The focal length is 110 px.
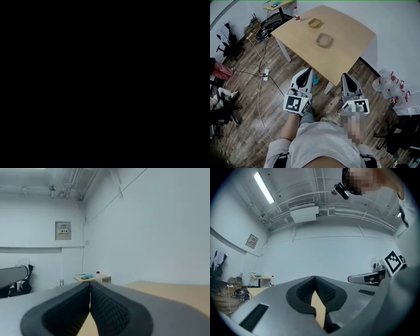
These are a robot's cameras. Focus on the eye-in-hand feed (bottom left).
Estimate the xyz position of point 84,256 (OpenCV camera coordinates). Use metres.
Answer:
(-0.597, 0.137, 3.183)

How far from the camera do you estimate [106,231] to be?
7.315ft

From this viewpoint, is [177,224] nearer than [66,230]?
Yes

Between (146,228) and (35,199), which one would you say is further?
(35,199)

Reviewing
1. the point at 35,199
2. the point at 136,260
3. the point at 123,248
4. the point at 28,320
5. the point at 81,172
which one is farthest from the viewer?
the point at 35,199

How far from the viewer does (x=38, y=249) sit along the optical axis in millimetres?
2652

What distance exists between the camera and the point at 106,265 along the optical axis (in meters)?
2.33

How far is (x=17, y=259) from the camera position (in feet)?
7.79

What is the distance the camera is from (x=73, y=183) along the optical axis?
2.45 meters

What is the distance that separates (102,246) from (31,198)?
255.0 cm

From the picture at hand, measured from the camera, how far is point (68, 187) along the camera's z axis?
2.56 meters

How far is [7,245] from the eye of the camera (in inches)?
86.62

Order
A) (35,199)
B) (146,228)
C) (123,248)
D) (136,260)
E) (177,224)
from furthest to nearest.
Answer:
(35,199)
(123,248)
(136,260)
(146,228)
(177,224)

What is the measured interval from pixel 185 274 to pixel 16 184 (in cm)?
387.8

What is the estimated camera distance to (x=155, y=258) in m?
1.28

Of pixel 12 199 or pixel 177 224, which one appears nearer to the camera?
pixel 177 224

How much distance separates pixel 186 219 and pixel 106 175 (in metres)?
1.87

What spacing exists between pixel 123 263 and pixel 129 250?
25.7 centimetres

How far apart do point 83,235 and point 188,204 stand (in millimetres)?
2835

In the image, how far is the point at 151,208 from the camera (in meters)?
1.23

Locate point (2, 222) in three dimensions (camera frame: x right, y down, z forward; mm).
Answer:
(-2804, -668, 2101)

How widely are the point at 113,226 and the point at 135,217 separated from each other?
0.55 m

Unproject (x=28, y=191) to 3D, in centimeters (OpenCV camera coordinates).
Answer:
(-227.6, -170.5, 236.0)
